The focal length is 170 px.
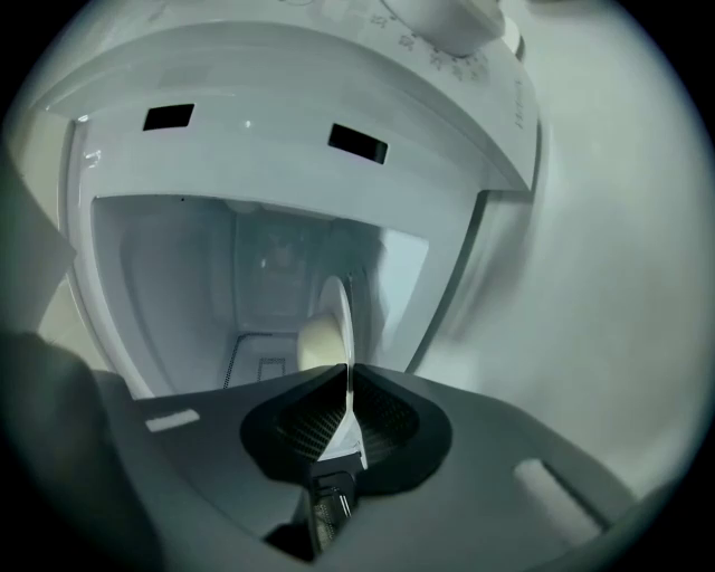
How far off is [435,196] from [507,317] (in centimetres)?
8.7

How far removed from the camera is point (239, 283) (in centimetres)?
30.1

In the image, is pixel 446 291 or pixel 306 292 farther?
pixel 306 292

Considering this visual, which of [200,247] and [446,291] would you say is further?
[200,247]

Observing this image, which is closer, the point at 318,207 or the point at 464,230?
the point at 318,207

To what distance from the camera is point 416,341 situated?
4.74 inches

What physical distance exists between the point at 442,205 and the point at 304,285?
32.5 centimetres

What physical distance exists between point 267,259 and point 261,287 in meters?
0.06

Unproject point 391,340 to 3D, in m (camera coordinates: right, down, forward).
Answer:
(0.025, 0.040, 0.115)

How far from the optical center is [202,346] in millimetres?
206

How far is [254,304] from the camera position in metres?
0.33

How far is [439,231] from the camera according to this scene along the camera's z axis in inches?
3.42

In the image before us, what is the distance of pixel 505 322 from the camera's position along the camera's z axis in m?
0.09

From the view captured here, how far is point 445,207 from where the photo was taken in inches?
3.19

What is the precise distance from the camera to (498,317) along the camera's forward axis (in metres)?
0.09

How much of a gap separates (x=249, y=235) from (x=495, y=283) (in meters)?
0.36

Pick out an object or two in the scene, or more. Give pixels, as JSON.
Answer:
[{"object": "plate", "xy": [336, 314]}]

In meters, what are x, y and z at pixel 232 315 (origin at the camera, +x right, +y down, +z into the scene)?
(-0.257, 0.067, 0.306)
